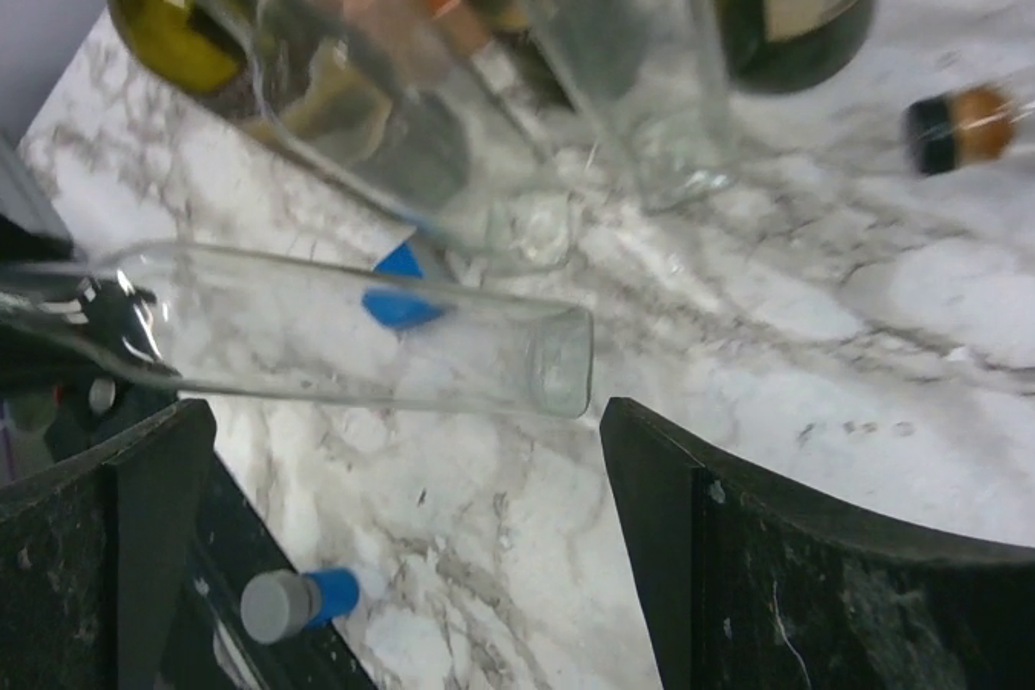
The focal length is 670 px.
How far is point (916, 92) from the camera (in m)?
0.297
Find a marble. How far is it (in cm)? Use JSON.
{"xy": [837, 307], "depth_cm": 29.5}
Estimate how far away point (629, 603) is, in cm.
31.1
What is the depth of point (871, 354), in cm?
28.5
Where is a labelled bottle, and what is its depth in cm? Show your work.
Location: (1009, 115)
Edges: (989, 81), (1004, 154)
Apparent span = sqrt((1004 - 989)^2 + (154 - 81)^2) = 75 px
Actual span ≈ 2.6 cm
Depth = focal length * actual span / apparent span = 670 * 2.6 / 75 = 23.2 cm
